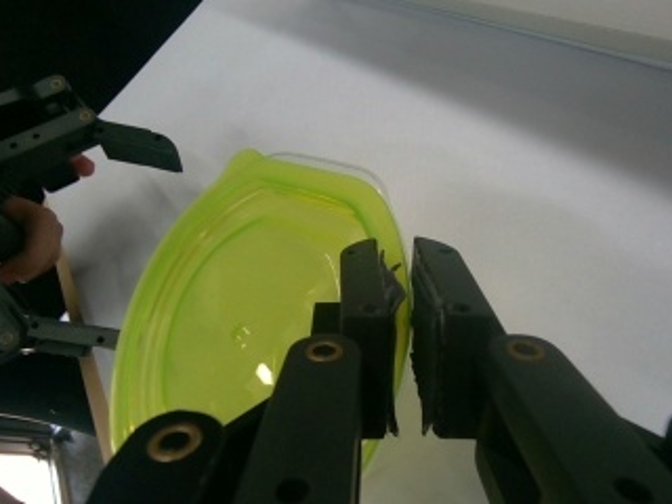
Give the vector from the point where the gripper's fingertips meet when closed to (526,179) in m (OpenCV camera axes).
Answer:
(0.058, -0.034, 0.057)

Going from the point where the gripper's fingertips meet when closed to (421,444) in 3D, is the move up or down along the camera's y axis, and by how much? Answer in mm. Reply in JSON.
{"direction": "down", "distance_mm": 57}

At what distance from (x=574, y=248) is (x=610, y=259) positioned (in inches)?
0.44

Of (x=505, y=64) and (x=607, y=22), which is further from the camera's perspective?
(x=505, y=64)

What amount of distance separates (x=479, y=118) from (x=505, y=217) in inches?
1.98

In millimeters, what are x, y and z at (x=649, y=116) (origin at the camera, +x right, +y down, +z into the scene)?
(109, -47, 152)

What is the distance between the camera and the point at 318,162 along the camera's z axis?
233mm

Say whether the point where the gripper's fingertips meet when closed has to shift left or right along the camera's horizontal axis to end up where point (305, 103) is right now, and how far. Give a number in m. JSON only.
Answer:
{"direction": "left", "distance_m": 0.031}

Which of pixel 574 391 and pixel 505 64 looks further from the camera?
pixel 505 64

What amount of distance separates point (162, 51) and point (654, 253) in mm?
400

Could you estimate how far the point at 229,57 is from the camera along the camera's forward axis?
32.9 cm

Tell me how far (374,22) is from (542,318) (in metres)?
0.194

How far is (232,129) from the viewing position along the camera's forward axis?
0.288 m

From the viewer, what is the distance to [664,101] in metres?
0.152

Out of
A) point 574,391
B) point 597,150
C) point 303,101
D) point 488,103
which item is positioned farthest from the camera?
point 303,101

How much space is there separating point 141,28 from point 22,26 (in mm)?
236

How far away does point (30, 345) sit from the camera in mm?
208

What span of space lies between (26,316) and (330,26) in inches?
8.86

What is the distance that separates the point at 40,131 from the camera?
0.221 m

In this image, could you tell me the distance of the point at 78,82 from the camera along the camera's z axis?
1.058 metres

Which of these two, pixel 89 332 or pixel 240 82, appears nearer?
pixel 89 332

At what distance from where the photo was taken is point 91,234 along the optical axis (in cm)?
32.7

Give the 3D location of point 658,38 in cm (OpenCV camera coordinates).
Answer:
(10.7, -7.1, 14.5)

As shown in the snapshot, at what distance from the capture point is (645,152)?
14.9cm

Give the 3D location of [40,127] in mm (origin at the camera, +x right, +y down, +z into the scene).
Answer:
(-141, -60, 224)

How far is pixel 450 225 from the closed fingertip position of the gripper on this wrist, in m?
0.075

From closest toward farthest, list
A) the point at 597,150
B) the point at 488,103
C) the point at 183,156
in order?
the point at 597,150, the point at 488,103, the point at 183,156
